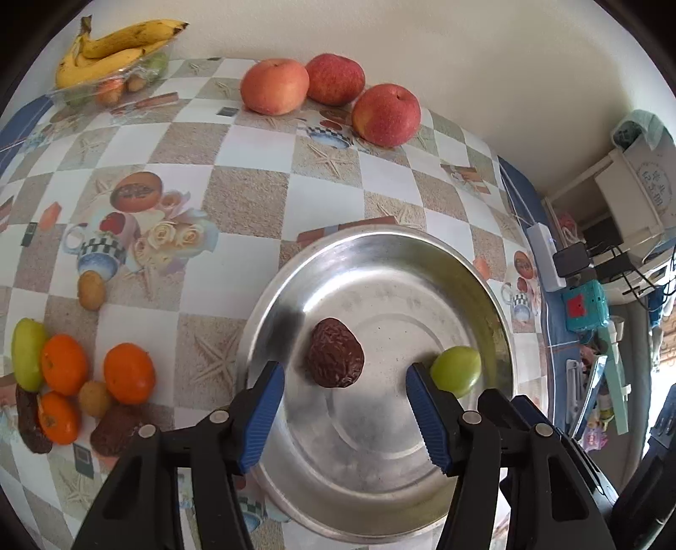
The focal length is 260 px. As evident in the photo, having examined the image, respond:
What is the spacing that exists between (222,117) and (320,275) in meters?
0.20

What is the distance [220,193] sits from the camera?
176 mm

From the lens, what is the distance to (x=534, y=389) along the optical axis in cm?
25.2

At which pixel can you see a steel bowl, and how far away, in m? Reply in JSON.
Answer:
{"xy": [380, 499], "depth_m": 0.154}

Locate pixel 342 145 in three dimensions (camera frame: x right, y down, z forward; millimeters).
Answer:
(0, -158, 237)

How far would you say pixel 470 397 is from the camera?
0.21 meters

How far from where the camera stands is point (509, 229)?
11.93 inches

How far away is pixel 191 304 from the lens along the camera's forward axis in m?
0.15

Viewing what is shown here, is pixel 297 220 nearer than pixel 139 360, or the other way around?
pixel 139 360

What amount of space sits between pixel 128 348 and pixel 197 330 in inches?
1.95

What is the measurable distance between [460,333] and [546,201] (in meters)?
0.56

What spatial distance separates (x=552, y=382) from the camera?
0.27m

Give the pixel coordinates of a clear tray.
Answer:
(121, 86)

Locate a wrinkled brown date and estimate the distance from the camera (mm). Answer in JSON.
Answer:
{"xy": [334, 359], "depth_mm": 149}

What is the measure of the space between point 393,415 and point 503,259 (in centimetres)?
23.4

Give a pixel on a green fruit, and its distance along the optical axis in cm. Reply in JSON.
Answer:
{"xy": [456, 370], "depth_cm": 18.0}

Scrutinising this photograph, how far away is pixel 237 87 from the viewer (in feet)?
0.73

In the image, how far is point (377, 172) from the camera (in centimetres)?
23.8

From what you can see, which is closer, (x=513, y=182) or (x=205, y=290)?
(x=205, y=290)

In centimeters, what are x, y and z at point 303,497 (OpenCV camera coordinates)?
(-2.3, 12.0, 12.2)

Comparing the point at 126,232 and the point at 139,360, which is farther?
the point at 126,232
